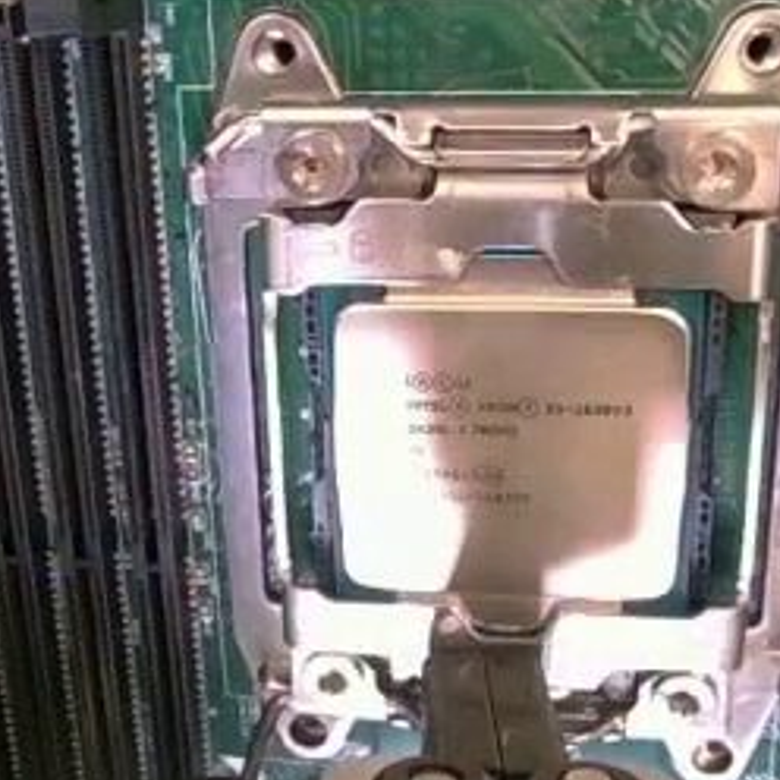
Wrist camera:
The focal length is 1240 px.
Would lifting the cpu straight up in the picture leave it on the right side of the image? Yes.
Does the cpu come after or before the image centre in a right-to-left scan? Before.
